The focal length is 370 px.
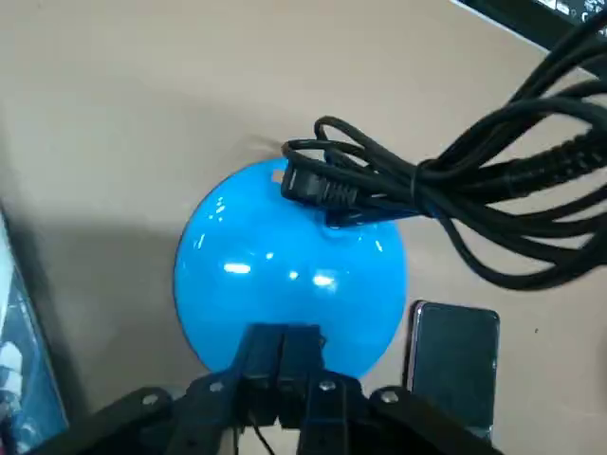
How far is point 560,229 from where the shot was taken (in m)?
0.09

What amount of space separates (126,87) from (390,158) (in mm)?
144

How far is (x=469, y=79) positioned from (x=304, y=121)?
14.6 cm

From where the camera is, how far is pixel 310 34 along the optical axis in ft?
0.76

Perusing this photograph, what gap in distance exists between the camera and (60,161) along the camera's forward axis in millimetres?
175

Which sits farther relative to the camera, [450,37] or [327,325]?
[450,37]

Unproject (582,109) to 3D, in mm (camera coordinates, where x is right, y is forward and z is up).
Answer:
(51, 68, 23)

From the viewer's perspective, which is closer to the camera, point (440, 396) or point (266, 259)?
point (266, 259)

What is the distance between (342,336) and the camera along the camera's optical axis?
0.21 metres

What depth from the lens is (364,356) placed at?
8.62 inches

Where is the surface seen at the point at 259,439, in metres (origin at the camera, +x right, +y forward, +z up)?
(-0.026, 0.201, -0.115)

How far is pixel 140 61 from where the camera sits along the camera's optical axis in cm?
19.2

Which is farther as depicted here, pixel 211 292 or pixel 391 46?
pixel 391 46

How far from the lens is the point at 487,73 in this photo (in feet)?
0.94

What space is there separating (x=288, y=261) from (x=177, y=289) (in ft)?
0.20

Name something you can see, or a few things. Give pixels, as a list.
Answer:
- coiled black cable (475, 180)

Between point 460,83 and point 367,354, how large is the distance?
21.0cm

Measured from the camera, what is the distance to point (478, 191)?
0.10 meters
